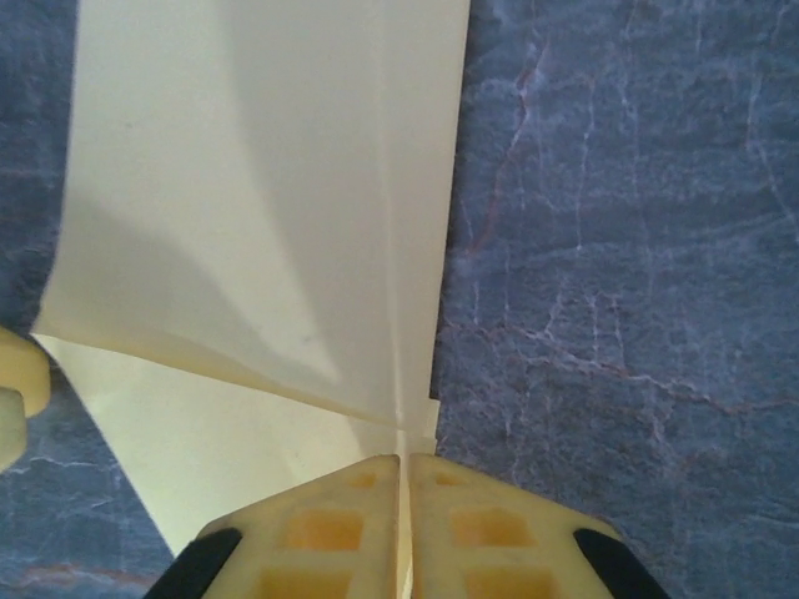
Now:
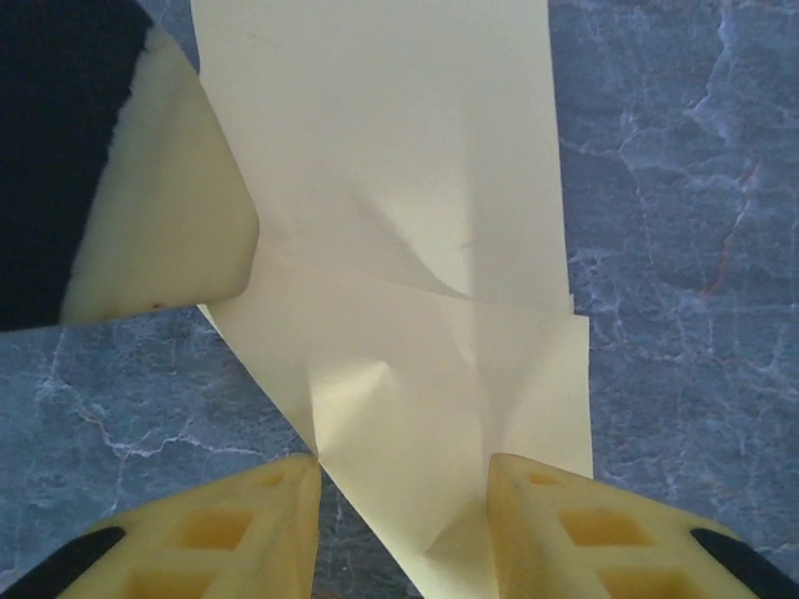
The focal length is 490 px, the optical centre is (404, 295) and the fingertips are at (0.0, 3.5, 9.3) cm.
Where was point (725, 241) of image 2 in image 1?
[497, 175]
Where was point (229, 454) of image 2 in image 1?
[74, 467]
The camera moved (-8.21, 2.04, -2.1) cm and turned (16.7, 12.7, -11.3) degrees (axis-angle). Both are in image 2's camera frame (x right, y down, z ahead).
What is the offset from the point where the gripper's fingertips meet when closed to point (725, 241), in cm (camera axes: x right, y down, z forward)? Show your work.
Same point in image 1: (497, 175)
Lens distortion: small
With the camera's turn undone = (497, 175) rotated by (-16.7, -12.7, 11.3) degrees = (393, 330)
Parallax in x = 393 - 725 = -332 px
Pixels from centre = 393 - 404 = -11 px
Depth = (focal length × move right - pixels from centre × move ahead) / parallax = (490 × (-8.21) - (-11) × (-2.1)) / (-332) = (-4022.9 - 23.1) / (-332) = -4046 / (-332) = 12.2 cm
Right of the camera = (x - centre x) × depth / focal length = (725 - 404) × 12.2 / 490 = 8.0 cm
Down from the camera = (y - centre y) × depth / focal length = (241 - 295) × 12.2 / 490 = -1.3 cm
Offset = (right, down, depth) - fingertips = (8.0, -1.3, 12.2) - (0.0, 3.5, 9.3) = (8.0, -4.8, 2.9) cm
Would the fingertips close on that exact spot? no
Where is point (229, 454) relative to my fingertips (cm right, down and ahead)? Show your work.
Same point in image 1: (74, 467)
Lens distortion: small
With the camera's turn undone = (74, 467) rotated by (-16.7, -12.7, 11.3) degrees = (-256, 603)
Parallax in x = -256 - 229 = -485 px
Pixels from centre = -256 - 404 = -660 px
Depth = (focal length × move right - pixels from centre × move ahead) / parallax = (490 × (-8.21) - (-660) × (-2.1)) / (-485) = (-4022.9 - 1386) / (-485) = -5408.9 / (-485) = 11.2 cm
Right of the camera = (x - centre x) × depth / focal length = (229 - 404) × 11.2 / 490 = -4.0 cm
Down from the camera = (y - centre y) × depth / focal length = (454 - 295) × 11.2 / 490 = 3.6 cm
Offset = (right, down, depth) - fingertips = (-4.0, 3.6, 11.2) - (0.0, 3.5, 9.3) = (-4.0, 0.1, 1.9) cm
Would the fingertips close on that exact spot? no
